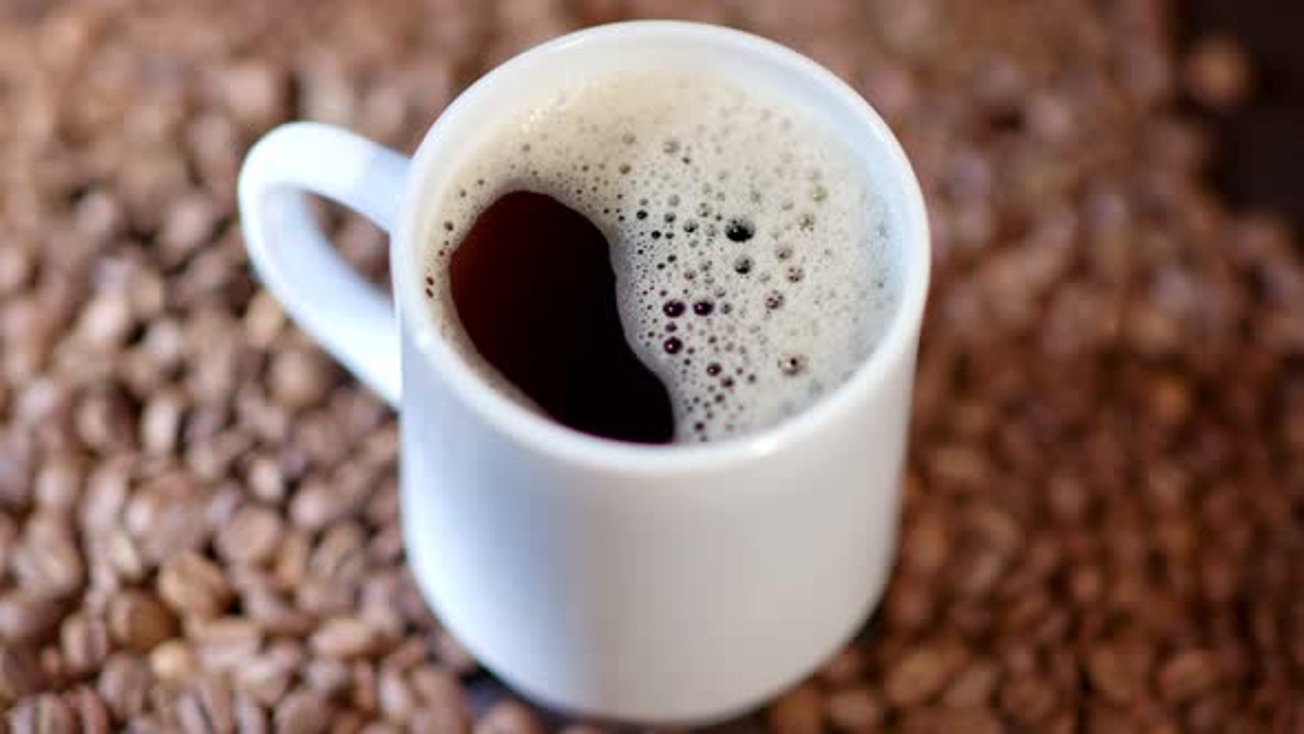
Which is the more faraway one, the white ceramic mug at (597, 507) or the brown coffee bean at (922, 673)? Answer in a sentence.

Of the pair the white ceramic mug at (597, 507) and the brown coffee bean at (922, 673), the one farther out is the brown coffee bean.

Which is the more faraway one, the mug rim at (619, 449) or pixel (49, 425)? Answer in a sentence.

Of the pair the mug rim at (619, 449) and pixel (49, 425), the one farther out is pixel (49, 425).

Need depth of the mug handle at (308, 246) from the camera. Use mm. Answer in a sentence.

Along the camera's viewing axis, the mug handle at (308, 246) is 366 mm out.

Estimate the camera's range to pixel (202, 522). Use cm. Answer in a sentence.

The camera sees pixel (202, 522) at a depth of 39.6 cm.

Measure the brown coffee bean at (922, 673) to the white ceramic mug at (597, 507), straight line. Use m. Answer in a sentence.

In the real scene, the brown coffee bean at (922, 673) and the white ceramic mug at (597, 507) are separated by 0.082 m, point to point.

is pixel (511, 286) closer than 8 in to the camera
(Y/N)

N

